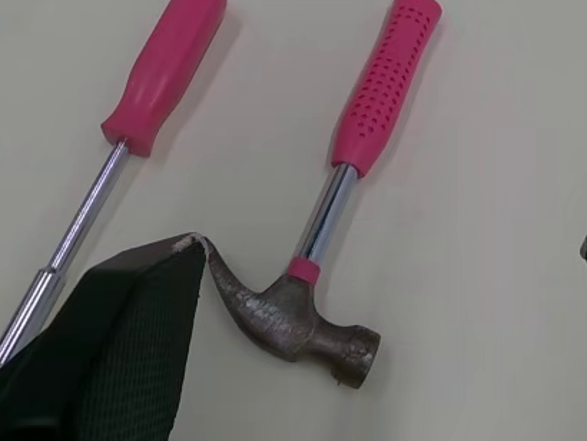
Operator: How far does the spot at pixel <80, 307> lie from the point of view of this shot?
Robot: 0.07 meters
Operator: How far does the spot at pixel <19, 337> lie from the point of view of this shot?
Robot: 0.19 meters
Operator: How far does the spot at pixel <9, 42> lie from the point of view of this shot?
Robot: 0.24 meters
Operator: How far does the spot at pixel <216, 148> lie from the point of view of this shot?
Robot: 0.23 meters
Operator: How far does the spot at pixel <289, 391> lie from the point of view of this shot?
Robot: 0.19 meters
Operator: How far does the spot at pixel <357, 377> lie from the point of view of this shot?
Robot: 0.19 meters
